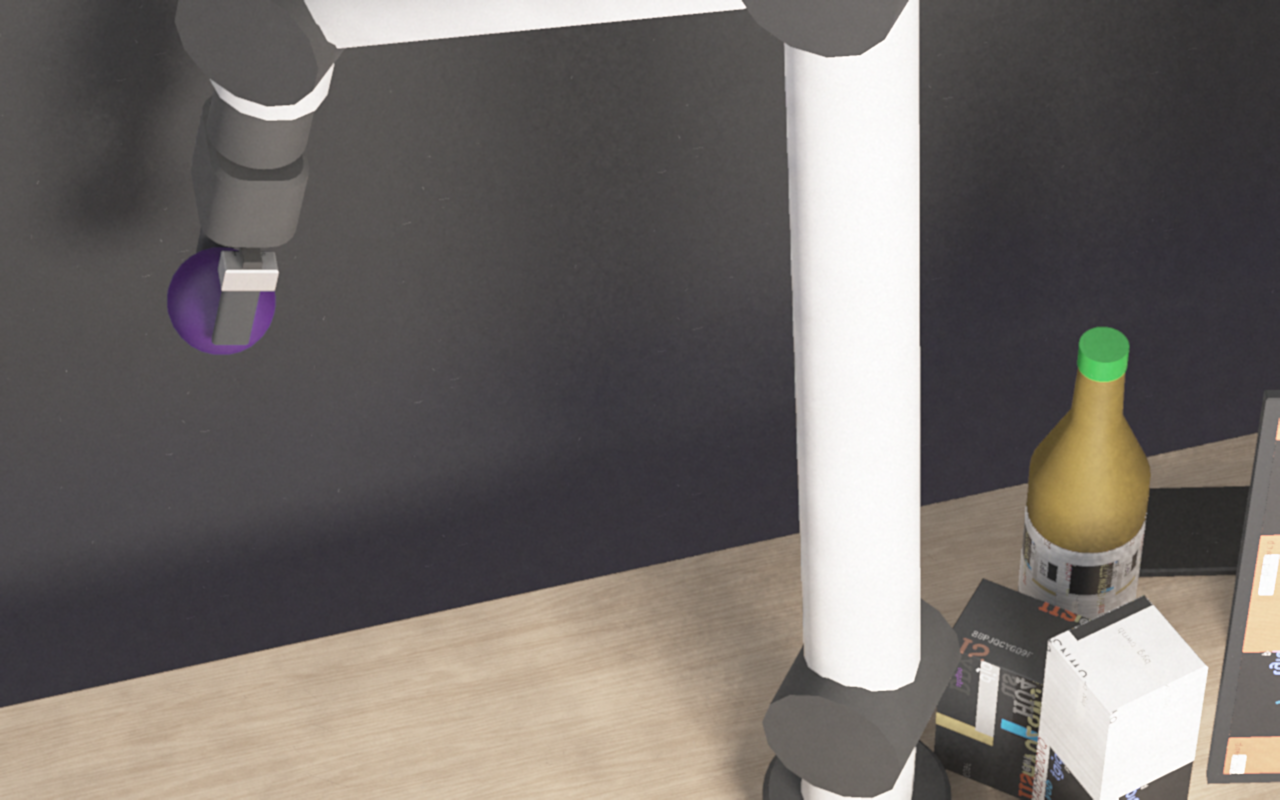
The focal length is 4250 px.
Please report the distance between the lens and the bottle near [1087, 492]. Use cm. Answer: 264 centimetres.
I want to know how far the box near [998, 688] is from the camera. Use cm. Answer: 266 centimetres.
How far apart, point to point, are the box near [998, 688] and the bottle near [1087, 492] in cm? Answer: 14 centimetres.
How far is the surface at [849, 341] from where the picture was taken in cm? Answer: 235 centimetres.
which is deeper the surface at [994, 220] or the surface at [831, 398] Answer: The surface at [994, 220].
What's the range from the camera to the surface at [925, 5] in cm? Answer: 279 centimetres.
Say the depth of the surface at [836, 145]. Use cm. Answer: 224 centimetres.
